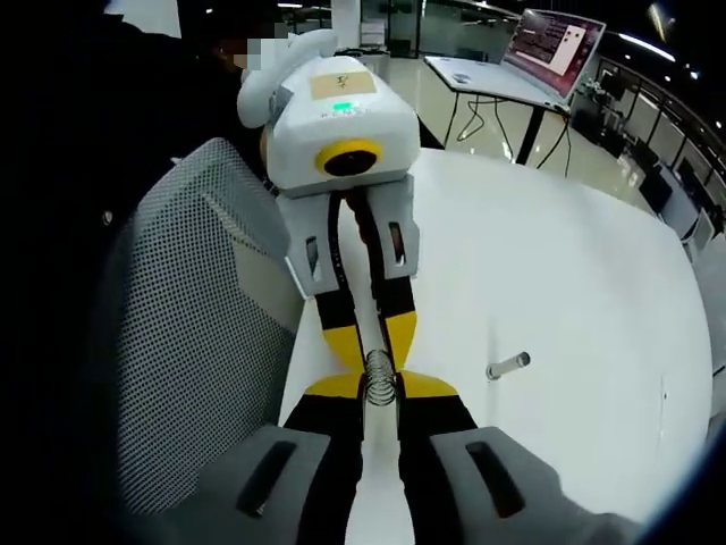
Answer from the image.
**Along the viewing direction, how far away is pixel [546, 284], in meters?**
0.244 m

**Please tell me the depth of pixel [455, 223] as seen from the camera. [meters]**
0.302 m

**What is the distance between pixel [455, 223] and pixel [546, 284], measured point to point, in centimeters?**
14.7 cm

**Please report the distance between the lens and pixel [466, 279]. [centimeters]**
25.4 cm

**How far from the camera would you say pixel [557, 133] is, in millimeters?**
2225 mm

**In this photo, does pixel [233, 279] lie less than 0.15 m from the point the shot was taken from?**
no

